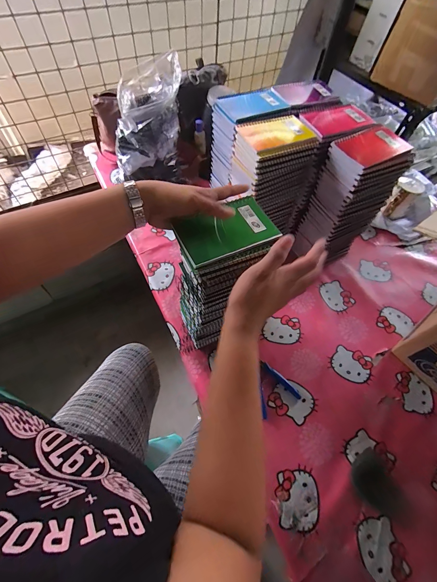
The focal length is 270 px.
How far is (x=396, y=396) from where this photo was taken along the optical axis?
0.548 meters

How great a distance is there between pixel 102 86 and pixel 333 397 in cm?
103.7

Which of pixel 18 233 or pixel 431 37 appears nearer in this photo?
pixel 18 233

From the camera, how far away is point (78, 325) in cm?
131.2

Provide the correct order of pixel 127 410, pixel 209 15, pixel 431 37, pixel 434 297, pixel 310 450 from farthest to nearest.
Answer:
pixel 209 15 > pixel 431 37 > pixel 434 297 > pixel 127 410 > pixel 310 450

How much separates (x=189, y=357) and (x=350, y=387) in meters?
0.331

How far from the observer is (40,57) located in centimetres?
70.9

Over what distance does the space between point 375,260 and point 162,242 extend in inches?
22.21

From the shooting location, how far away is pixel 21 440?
25.0cm

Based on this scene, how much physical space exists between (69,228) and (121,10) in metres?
0.779

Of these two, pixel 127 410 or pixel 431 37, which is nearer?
pixel 127 410

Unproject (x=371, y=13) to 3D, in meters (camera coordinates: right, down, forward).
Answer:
(0.481, -0.873, 0.864)

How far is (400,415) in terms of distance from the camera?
1.744 feet

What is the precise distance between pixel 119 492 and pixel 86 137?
1023 mm

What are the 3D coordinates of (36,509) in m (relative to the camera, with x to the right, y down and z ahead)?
(-0.138, 0.166, 0.208)

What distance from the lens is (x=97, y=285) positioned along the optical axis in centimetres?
132.6

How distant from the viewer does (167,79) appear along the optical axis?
661 mm

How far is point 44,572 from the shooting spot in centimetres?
16.8

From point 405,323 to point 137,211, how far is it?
2.055 ft

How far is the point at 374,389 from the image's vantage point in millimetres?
552

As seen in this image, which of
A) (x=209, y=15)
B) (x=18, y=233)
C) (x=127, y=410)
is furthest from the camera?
(x=209, y=15)

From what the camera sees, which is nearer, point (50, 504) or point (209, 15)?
point (50, 504)

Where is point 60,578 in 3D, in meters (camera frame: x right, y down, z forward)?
(-0.096, 0.175, 0.167)
